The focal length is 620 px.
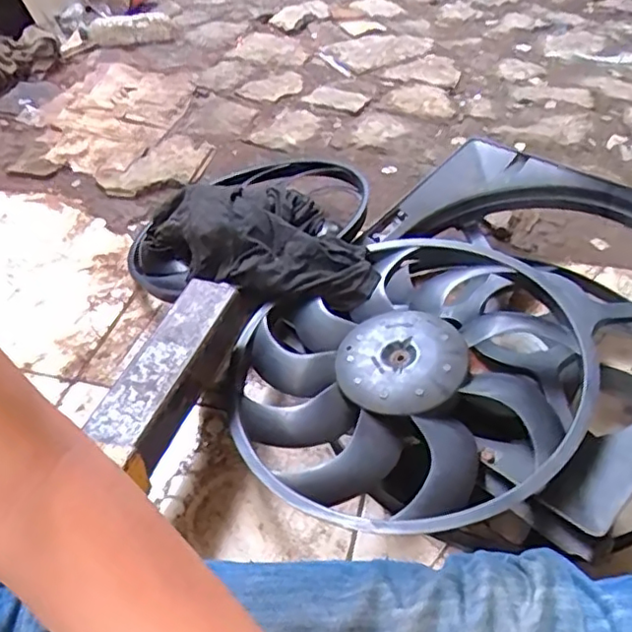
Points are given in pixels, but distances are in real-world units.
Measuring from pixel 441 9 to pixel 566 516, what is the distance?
5.230ft

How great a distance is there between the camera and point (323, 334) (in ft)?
2.58

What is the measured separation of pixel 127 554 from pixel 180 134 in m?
1.13

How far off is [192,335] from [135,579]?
404 mm

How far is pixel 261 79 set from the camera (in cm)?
144.6

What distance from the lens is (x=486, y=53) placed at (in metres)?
1.51

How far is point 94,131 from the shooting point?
125.3 centimetres

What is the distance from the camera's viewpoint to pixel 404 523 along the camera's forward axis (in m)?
0.57

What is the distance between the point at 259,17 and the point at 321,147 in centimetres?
67.8

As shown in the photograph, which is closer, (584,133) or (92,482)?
(92,482)

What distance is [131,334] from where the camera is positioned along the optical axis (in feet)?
2.98

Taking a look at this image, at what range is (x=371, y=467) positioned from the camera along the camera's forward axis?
2.124 ft

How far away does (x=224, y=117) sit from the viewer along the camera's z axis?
4.451 feet

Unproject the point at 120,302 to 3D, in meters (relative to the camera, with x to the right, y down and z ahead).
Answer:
(-0.298, -0.020, 0.949)

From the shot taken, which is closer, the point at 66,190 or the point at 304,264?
the point at 304,264

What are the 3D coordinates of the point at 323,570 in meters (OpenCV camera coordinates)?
(0.005, 0.168, 0.412)

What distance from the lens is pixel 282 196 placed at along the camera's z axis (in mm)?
890

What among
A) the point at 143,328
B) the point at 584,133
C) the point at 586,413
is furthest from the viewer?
the point at 584,133

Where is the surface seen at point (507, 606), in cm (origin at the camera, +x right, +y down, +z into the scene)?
(12.4, 18.9, 40.4)

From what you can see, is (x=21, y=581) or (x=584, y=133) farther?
(x=584, y=133)

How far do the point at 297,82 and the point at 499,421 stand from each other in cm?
98.1

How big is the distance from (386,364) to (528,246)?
18.73 inches

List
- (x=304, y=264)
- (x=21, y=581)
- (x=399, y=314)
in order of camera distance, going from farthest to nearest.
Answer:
1. (x=304, y=264)
2. (x=399, y=314)
3. (x=21, y=581)
